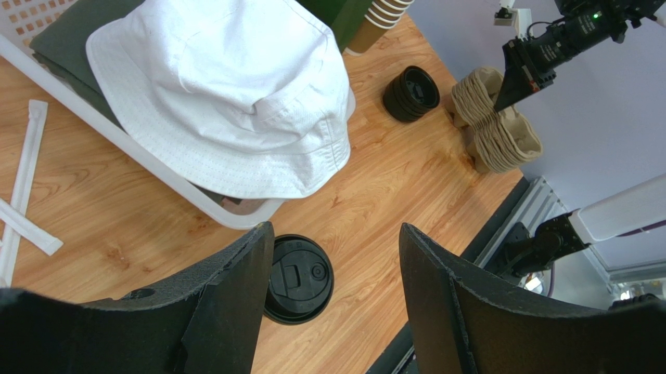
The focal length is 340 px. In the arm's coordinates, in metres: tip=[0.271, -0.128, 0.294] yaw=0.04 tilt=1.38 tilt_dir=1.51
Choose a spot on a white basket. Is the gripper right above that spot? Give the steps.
White basket: pixel (31, 22)
Where the gripper would land: (219, 311)
Offset right in the picture ≈ -0.250 m
Offset up in the picture ≈ 0.266 m
Picture right, in the arm's axes = (cos(yaw), sin(yaw)) = (cos(0.04), sin(0.04)) = (0.999, 0.040)
Picture up, in the arm's axes = (-sin(yaw), cos(yaw)) = (-0.040, 0.999)
Move = offset right × picture right + offset up × picture up = -0.250 × (0.999, 0.040) + 0.266 × (-0.040, 0.999) = (-0.260, 0.256) m
Goal = tip + move = (0.271, -0.128) + (-0.260, 0.256) = (0.011, 0.128) m
Distance to move = √((-0.260)² + 0.256²) = 0.365 m
Lined up (within 0.02 m)? 0.365 ≥ 0.02, so no
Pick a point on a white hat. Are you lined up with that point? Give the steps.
White hat: pixel (220, 73)
Where the gripper would land: (219, 311)
Offset right in the picture ≈ -0.059 m
Offset up in the picture ≈ 0.167 m
Picture right, in the arm's axes = (cos(yaw), sin(yaw)) = (cos(0.04), sin(0.04)) = (0.999, 0.040)
Picture up, in the arm's axes = (-sin(yaw), cos(yaw)) = (-0.040, 0.999)
Move = offset right × picture right + offset up × picture up = -0.059 × (0.999, 0.040) + 0.167 × (-0.040, 0.999) = (-0.066, 0.164) m
Goal = tip + move = (0.271, -0.128) + (-0.066, 0.164) = (0.205, 0.036) m
Distance to move = √((-0.066)² + 0.164²) = 0.177 m
Lined up (within 0.02 m)? 0.177 ≥ 0.02, so no
